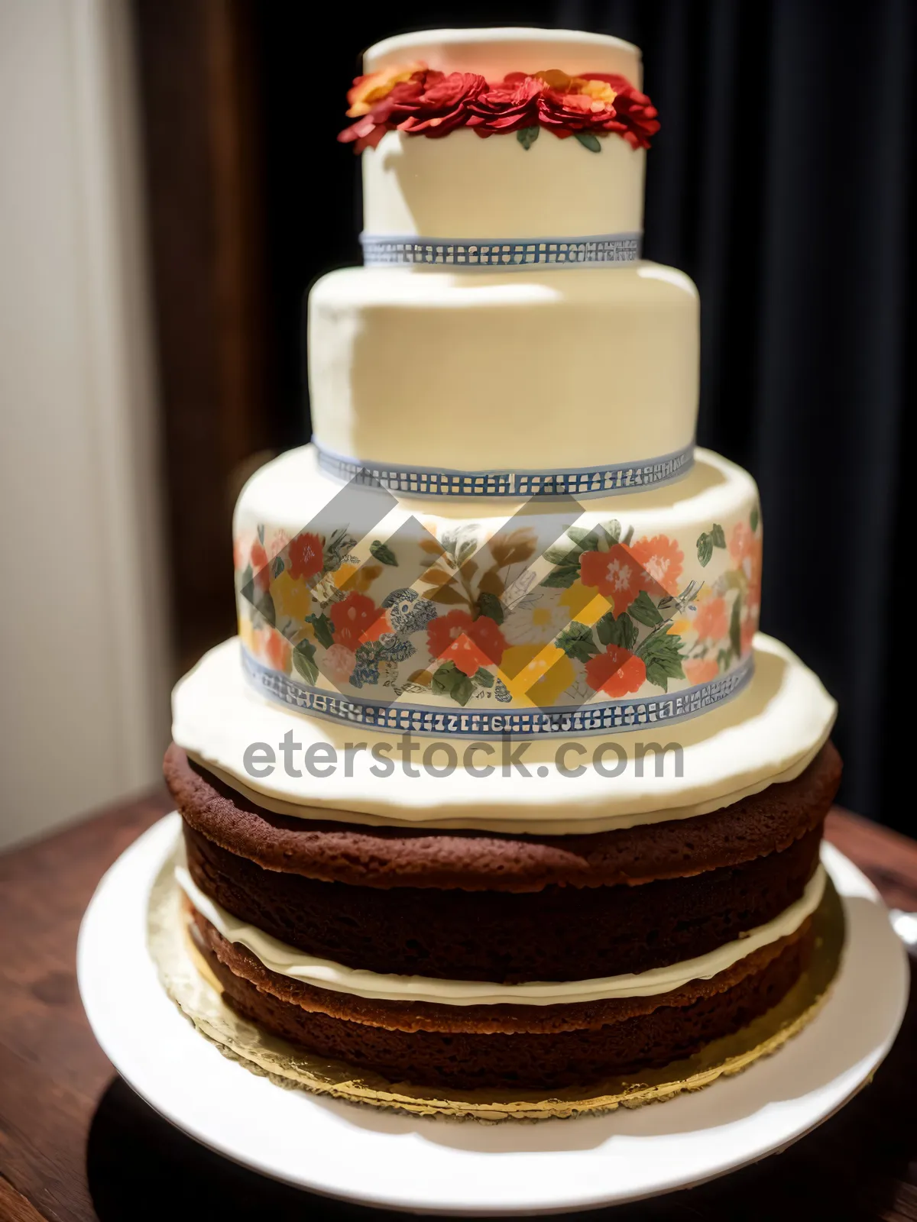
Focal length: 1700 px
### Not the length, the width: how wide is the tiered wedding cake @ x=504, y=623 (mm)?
239 millimeters

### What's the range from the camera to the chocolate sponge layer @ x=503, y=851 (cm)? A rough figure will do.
62 centimeters

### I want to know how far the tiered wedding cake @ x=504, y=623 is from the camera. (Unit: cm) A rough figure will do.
65 centimeters

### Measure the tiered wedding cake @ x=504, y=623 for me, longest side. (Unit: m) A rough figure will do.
0.41 meters

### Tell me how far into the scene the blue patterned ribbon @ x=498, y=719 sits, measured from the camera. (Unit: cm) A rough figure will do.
65 centimeters

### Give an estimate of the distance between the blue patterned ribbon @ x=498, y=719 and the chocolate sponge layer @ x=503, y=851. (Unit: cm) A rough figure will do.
5 centimeters

